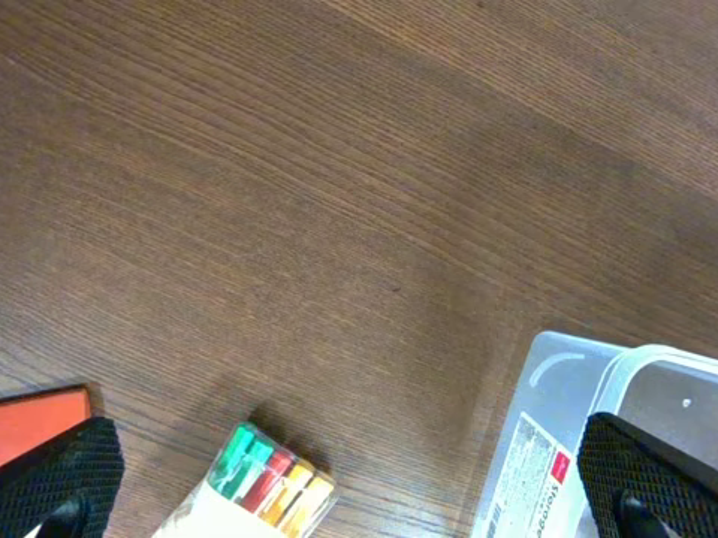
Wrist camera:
Q1. Tell me: the spot at x=100, y=85 or the spot at x=690, y=198, which is nearer the camera?
Options: the spot at x=690, y=198 | the spot at x=100, y=85
A1. the spot at x=100, y=85

